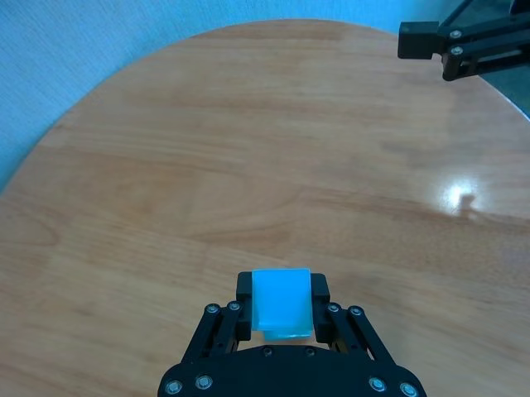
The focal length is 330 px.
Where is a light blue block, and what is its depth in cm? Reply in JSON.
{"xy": [282, 310], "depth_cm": 15.7}
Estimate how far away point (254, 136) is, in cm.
35.1
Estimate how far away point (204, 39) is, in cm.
43.3
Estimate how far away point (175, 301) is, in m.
0.292
